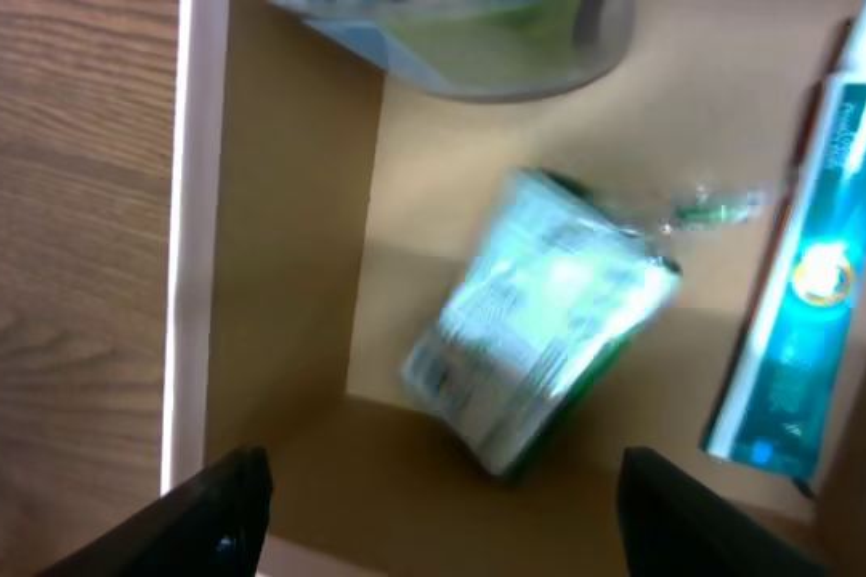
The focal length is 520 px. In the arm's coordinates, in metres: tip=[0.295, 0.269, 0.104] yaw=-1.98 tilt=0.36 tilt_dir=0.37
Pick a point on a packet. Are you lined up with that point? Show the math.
Packet: pixel (544, 327)
Going straight down, the gripper lands at: (498, 350)
Gap right in the picture ≈ 0.014 m
Gap up in the picture ≈ 0.010 m
Picture right, in the arm's axes = (cos(yaw), sin(yaw)) = (cos(-1.98), sin(-1.98)) = (-0.398, -0.917)
Picture up, in the arm's axes = (-sin(yaw), cos(yaw)) = (0.917, -0.398)
Move = gap right · picture right + gap up · picture up = 0.014 · (-0.398, -0.917) + 0.010 · (0.917, -0.398) = (0.004, -0.017) m
New position = tip + move = (0.295, 0.269) + (0.004, -0.017) = (0.299, 0.252) m
Length of the move = √(0.004² + (-0.017)²) = 0.017 m
Lined up (within 0.02 m)? 0.017 < 0.02, so yes
